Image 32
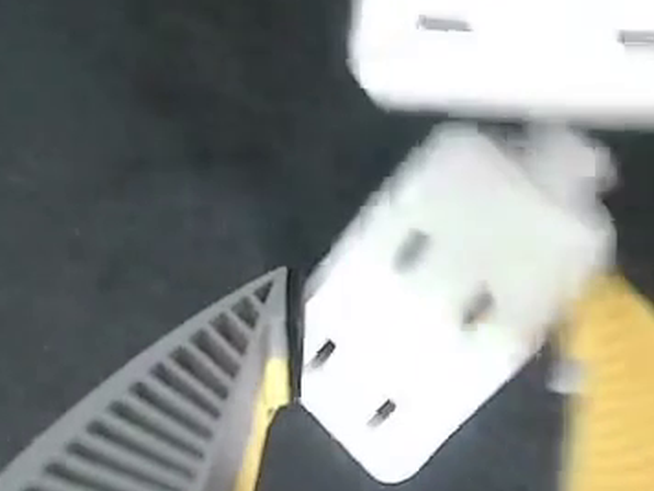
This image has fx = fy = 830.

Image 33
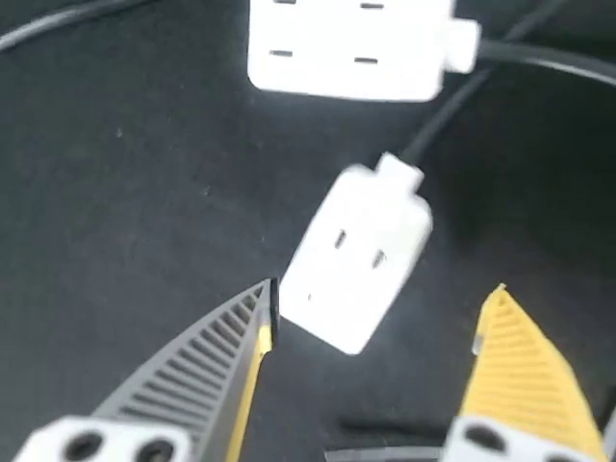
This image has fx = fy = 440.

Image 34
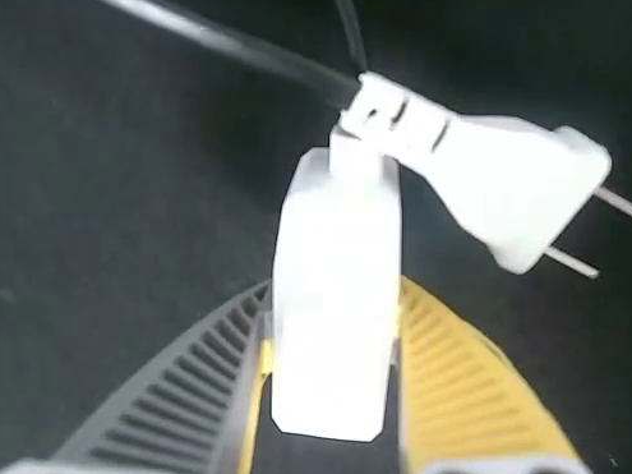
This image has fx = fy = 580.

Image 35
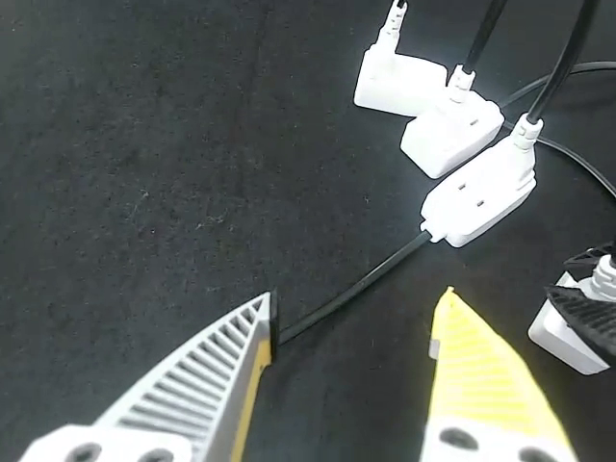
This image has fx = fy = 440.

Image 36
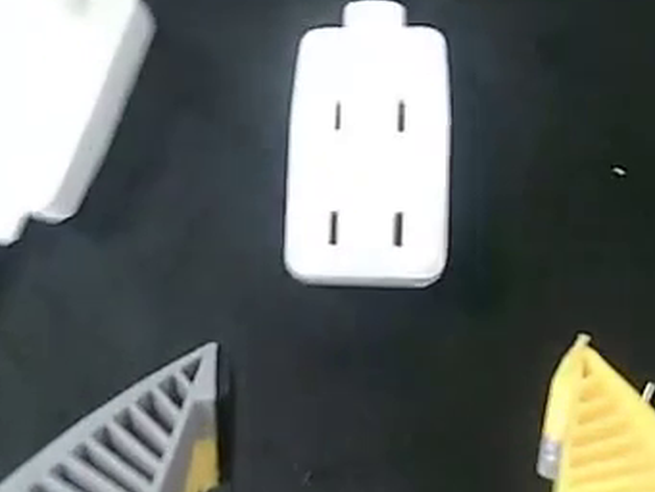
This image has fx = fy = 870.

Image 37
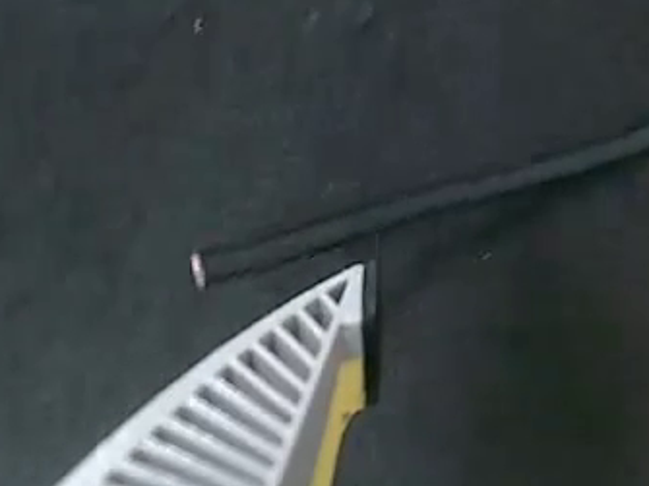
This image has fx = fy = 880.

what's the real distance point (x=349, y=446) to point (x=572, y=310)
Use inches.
around 1.9 inches
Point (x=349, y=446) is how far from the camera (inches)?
around 6.6 inches
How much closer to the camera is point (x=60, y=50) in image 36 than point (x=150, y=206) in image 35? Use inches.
2.5 inches
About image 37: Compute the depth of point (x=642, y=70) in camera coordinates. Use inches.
around 6.5 inches
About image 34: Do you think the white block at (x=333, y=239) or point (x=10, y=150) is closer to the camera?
the white block at (x=333, y=239)
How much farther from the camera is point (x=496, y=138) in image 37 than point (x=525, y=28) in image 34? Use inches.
2.4 inches
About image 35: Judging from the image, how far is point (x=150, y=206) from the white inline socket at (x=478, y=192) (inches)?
around 6.4 inches
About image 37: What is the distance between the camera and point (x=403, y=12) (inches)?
around 6.8 inches
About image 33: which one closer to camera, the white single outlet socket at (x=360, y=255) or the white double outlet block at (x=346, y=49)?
the white double outlet block
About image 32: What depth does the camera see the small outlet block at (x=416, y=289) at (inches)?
around 4.8 inches
